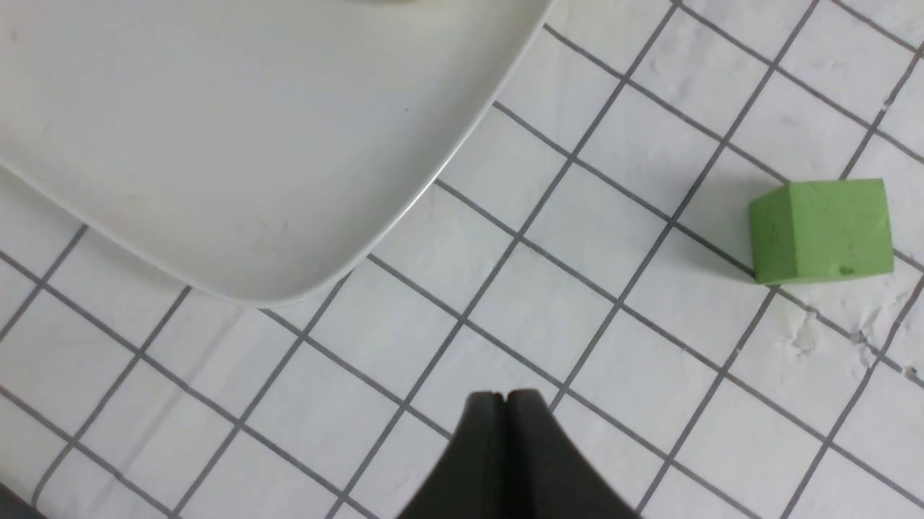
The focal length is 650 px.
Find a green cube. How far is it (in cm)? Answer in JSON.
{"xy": [819, 220], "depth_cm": 23.3}
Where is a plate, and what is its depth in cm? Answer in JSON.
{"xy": [239, 128], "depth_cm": 26.4}
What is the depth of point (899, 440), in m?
0.257
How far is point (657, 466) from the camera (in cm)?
25.5
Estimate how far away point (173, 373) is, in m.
0.257
